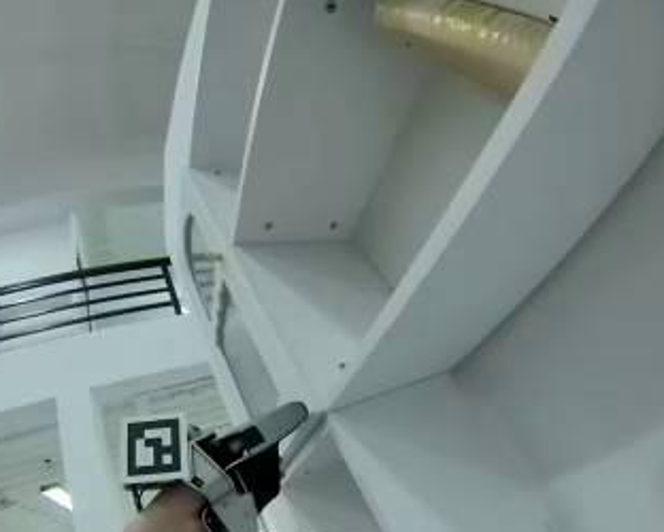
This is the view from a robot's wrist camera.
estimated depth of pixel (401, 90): 19.6 inches
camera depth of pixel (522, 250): 10.9 inches
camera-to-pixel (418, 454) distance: 12.9 inches
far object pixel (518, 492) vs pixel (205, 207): pixel (205, 207)
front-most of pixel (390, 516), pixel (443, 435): pixel (390, 516)
